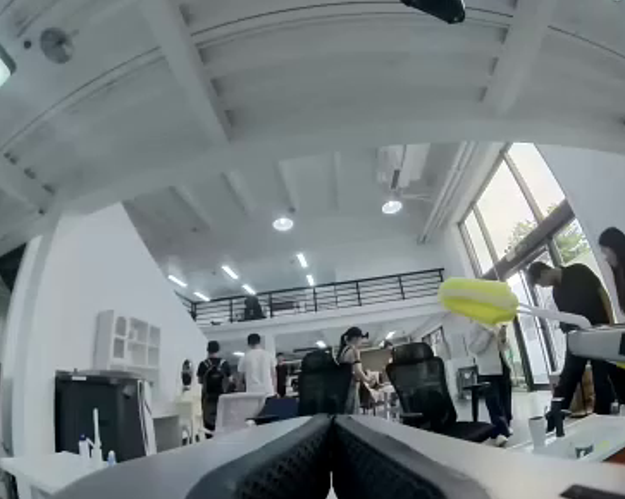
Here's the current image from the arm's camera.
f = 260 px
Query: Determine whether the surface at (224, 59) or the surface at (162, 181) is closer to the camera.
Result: The surface at (224, 59)
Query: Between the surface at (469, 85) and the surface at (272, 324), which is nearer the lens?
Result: The surface at (469, 85)
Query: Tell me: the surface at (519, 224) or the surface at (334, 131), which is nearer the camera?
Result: The surface at (334, 131)
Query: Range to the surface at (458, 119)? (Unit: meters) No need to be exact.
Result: Around 1.5 m
